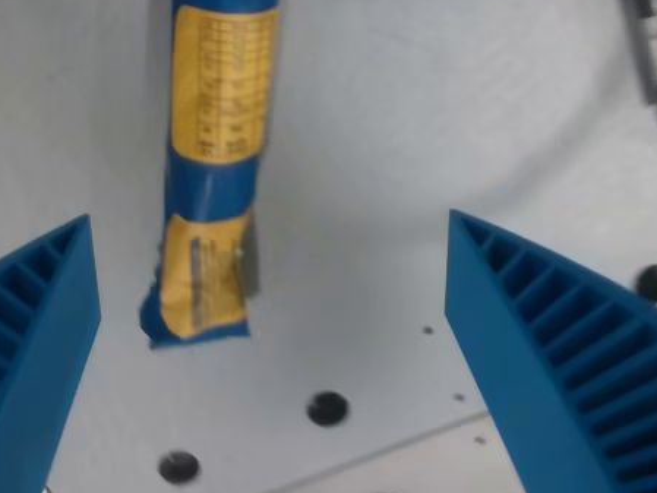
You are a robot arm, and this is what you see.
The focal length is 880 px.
Question: How far from the camera would you say the surface at (365, 250) is? Round it.
Answer: 35 cm

Question: How far off is the surface at (433, 54) from whoever took this picture? Round it.
Answer: 31 cm

Question: From where this photo was taken, how far away is the surface at (602, 25)? Round it.
Answer: 31 cm

Question: Say whether the surface at (610, 79) sits closer to the lens than the surface at (313, 392) does. True or false?
Answer: True

Question: If I'm looking through this camera, how far away is the surface at (12, 6)? Round it.
Answer: 29 cm

